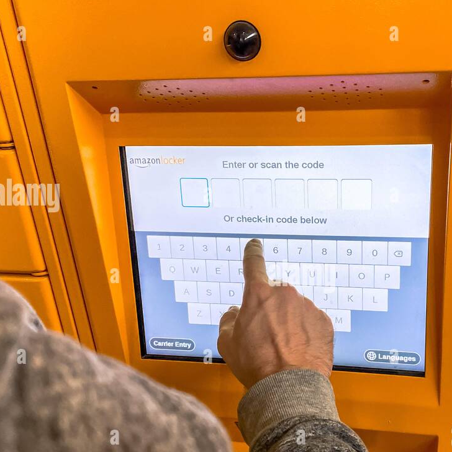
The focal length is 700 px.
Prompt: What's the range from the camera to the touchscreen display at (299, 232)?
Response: 69.0 centimetres

